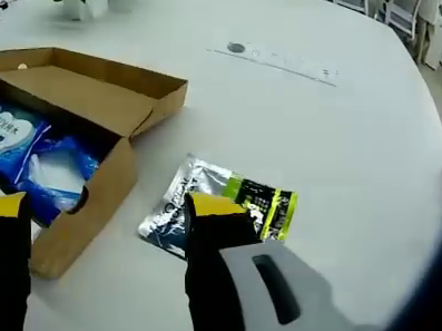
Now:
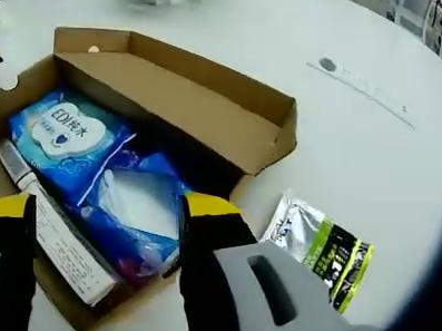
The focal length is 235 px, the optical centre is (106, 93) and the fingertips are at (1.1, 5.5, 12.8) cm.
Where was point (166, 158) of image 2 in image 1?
[72, 138]
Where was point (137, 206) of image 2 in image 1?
[54, 175]
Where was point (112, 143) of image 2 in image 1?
[35, 134]
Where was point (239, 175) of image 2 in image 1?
[118, 139]
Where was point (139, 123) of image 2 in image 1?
[53, 117]
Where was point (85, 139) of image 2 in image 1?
[17, 136]
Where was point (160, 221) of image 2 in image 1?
[71, 182]
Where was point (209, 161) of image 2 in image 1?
[101, 134]
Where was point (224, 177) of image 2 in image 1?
[110, 144]
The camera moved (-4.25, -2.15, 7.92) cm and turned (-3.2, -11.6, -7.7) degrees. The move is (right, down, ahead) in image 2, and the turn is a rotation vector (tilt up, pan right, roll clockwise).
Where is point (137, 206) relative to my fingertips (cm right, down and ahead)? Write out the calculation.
Match in image 1: (54, 175)
Lens distortion: too large to triangulate
Depth ~ 17.3 cm
Right of the camera ~ 2.5 cm
Down from the camera ~ 9.2 cm
From the fingertips = (right, down, depth) - fingertips = (2.5, 9.2, 17.3) - (1.1, 5.5, 12.8) = (1.4, 3.7, 4.5) cm
Between the fingers? no
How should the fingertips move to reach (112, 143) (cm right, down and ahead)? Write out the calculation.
Match in image 1: (35, 134)
Lens distortion: too large to triangulate
Depth ~ 23.9 cm
Right of the camera = (x - centre x) * depth / focal length = (112 - 106) * 23.9 / 235 = 0.6 cm
Down from the camera = (y - centre y) * depth / focal length = (143 - 93) * 23.9 / 235 = 5.1 cm
From the fingertips = (right, down, depth) - fingertips = (0.6, 5.1, 23.9) - (1.1, 5.5, 12.8) = (-0.5, -0.4, 11.1) cm
Between the fingers? no
